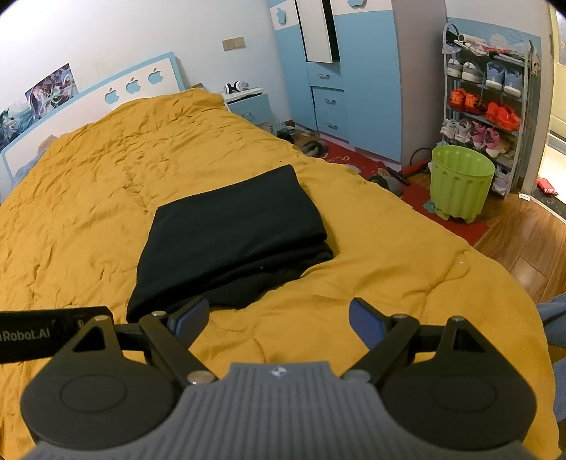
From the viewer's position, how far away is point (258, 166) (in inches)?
18.85

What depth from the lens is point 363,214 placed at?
0.328 m

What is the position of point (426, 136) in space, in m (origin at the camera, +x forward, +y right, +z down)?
(1.320, 0.862, -0.593)

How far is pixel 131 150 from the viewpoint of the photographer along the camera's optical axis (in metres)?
0.889

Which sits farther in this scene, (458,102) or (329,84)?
(329,84)

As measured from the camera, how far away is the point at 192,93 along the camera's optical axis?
4.296 ft

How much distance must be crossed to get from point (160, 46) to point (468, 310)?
2.130 metres

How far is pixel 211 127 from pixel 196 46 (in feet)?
4.197

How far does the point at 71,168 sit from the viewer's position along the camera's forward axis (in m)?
0.991

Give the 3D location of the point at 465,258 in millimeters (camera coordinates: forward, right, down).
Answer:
(242, 203, 23)

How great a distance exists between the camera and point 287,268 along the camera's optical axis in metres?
0.280

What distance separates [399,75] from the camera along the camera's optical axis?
102.1 cm

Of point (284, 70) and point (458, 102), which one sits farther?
point (284, 70)

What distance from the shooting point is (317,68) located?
1494mm

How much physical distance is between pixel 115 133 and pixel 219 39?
112.8 cm

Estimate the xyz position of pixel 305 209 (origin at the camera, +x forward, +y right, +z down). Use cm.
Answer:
(32.1, 3.0, -3.4)

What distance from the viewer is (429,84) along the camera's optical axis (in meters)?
1.122

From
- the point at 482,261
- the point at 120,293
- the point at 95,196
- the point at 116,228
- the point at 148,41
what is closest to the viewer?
the point at 482,261

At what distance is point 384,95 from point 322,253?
1268 millimetres

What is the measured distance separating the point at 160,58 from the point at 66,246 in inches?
64.39

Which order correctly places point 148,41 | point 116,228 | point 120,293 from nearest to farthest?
point 120,293, point 116,228, point 148,41

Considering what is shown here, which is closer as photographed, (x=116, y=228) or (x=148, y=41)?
(x=116, y=228)

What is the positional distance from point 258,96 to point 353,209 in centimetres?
151.9
